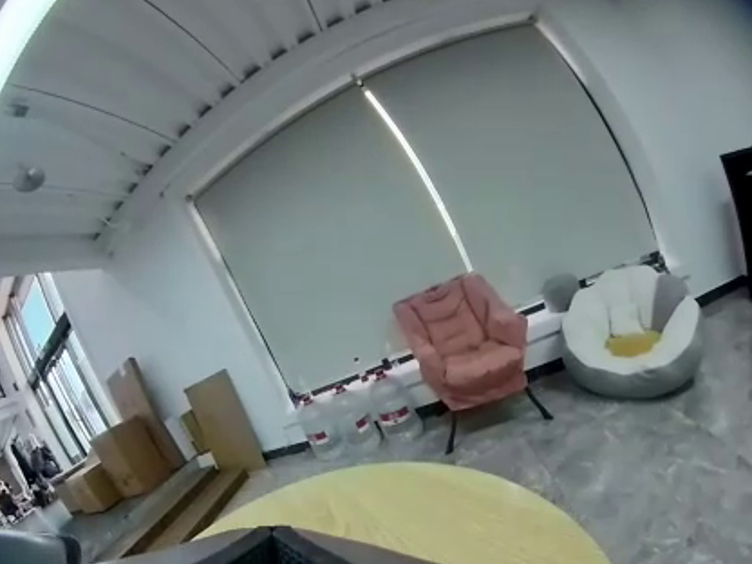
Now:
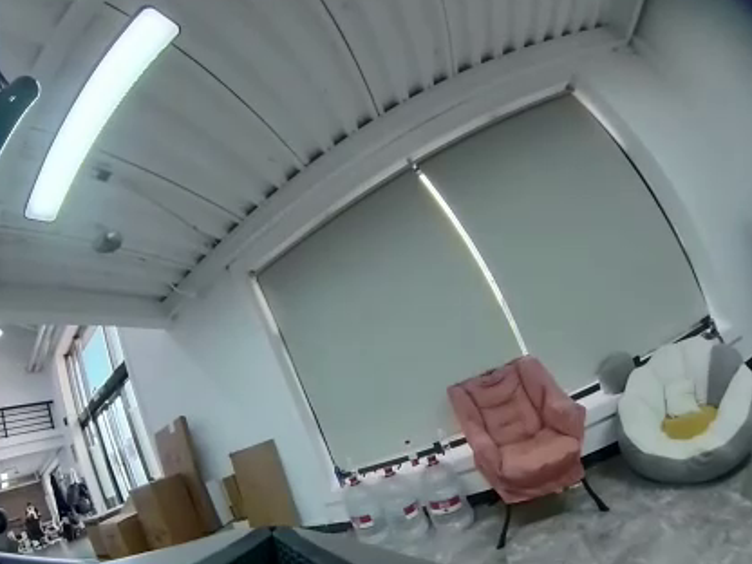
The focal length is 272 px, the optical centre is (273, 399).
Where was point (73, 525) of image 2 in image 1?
[43, 490]
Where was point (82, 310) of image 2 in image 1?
[13, 259]
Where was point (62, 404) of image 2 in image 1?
[9, 369]
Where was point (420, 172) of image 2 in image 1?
[365, 89]
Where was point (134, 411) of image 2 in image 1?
[83, 362]
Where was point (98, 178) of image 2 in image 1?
[15, 114]
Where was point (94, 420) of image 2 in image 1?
[44, 379]
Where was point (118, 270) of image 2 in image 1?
[46, 211]
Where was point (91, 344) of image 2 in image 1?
[29, 299]
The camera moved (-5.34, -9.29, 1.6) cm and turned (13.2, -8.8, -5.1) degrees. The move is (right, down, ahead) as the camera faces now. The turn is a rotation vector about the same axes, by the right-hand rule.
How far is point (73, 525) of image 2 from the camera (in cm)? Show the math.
Match in image 1: (43, 490)
Lens distortion: too large to triangulate
Estimated depth ≈ 526.6 cm
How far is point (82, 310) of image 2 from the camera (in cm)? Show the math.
Match in image 1: (13, 259)
Lens distortion: too large to triangulate
Estimated depth ≈ 220.0 cm
